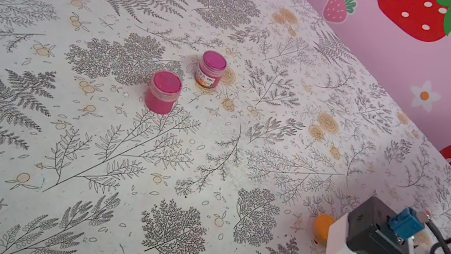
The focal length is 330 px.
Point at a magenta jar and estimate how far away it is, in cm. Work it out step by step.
Position in the image: (165, 87)
Edge pixels: (153, 111), (172, 73)
Size in pixels = sqrt((172 - 153)**2 + (111 - 73)**2) = 42 px
Actual size ~ 4.4 cm
Distance = focal length * actual size / size in pixels = 330 * 4.4 / 42 = 34.6 cm
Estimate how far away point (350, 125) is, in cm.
52.9
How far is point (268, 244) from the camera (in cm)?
32.9
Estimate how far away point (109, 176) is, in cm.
29.1
